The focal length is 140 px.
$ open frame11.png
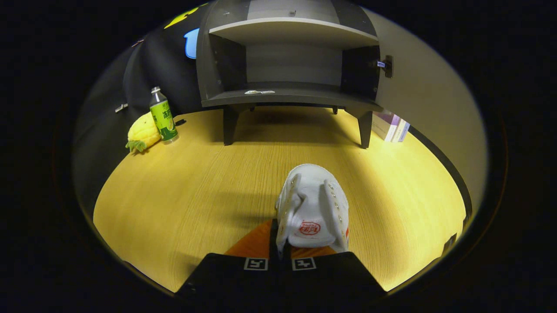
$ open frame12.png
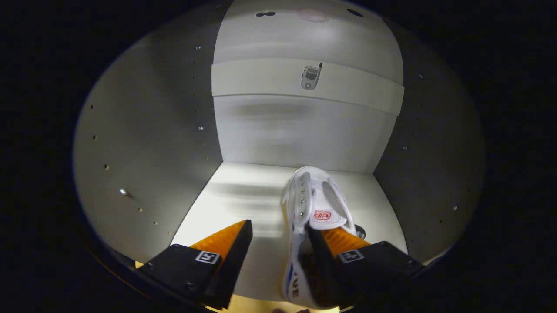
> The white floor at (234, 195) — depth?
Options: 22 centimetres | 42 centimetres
22 centimetres
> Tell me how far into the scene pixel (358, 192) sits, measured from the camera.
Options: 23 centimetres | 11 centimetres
23 centimetres
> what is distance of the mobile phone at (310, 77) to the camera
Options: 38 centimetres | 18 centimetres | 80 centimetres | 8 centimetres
18 centimetres
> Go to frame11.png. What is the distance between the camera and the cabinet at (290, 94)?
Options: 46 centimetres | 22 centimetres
22 centimetres
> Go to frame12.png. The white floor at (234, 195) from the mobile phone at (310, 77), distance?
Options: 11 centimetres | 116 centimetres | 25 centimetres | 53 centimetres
25 centimetres
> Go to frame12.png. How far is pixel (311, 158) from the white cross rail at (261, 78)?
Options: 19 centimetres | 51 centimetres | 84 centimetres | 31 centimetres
19 centimetres
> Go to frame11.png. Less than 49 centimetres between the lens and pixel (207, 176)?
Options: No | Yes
Yes
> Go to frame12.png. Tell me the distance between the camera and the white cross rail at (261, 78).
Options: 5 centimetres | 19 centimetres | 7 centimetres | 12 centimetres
19 centimetres
